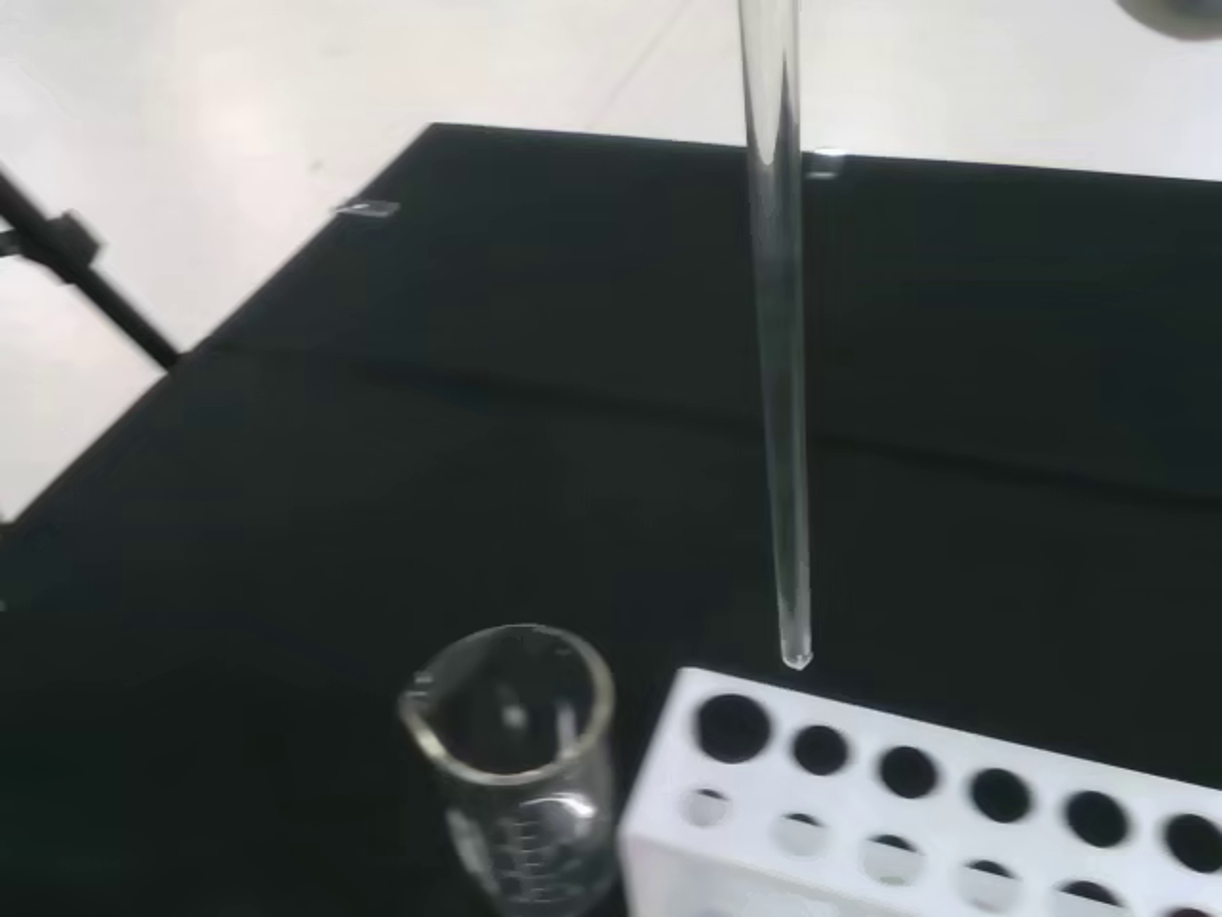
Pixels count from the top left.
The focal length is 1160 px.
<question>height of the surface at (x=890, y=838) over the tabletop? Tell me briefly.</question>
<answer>Its height is 8.5 centimeters.</answer>
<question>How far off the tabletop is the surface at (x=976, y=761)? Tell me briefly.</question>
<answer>Its height is 8.5 centimeters.</answer>
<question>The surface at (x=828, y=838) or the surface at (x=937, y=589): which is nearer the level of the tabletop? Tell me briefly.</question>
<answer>It's the surface at (x=937, y=589).</answer>
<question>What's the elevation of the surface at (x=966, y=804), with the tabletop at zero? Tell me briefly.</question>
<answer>Its height is 8.6 centimeters.</answer>
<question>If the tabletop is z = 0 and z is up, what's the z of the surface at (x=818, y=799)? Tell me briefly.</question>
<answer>Its height is 8.8 centimeters.</answer>
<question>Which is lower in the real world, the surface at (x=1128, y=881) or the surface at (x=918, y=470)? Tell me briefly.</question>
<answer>It's the surface at (x=918, y=470).</answer>
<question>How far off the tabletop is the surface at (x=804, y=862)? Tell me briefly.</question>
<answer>Its height is 8.8 centimeters.</answer>
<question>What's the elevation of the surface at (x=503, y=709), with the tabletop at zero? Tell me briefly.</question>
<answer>Its height is 6.6 centimeters.</answer>
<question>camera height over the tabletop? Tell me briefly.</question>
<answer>It's 41.7 centimeters up.</answer>
